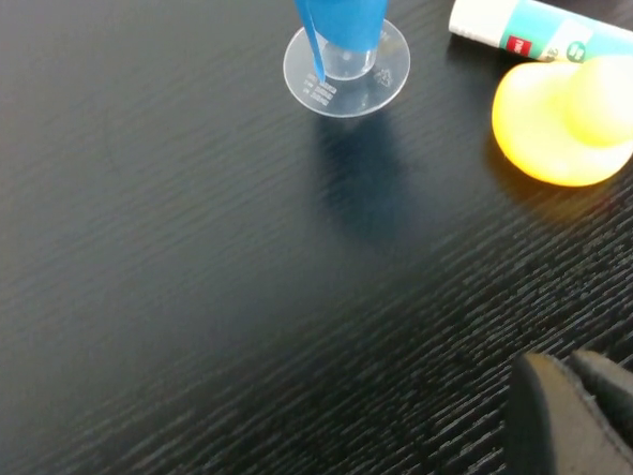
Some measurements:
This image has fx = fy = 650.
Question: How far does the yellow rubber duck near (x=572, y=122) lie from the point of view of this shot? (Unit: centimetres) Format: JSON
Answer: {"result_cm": 21.5}

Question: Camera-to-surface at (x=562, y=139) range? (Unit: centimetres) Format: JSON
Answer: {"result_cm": 22.1}

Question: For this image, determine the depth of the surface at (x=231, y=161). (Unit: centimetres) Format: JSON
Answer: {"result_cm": 25.7}

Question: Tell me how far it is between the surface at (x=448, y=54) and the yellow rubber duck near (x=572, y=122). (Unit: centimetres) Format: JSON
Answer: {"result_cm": 7.2}

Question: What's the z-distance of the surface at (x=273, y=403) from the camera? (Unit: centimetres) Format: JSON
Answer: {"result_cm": 21.5}

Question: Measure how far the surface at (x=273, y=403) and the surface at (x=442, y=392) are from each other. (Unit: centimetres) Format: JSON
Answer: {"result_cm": 5.5}

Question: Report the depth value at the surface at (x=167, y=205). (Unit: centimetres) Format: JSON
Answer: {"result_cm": 25.1}

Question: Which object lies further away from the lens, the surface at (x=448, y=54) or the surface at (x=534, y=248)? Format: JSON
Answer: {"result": "surface at (x=448, y=54)"}

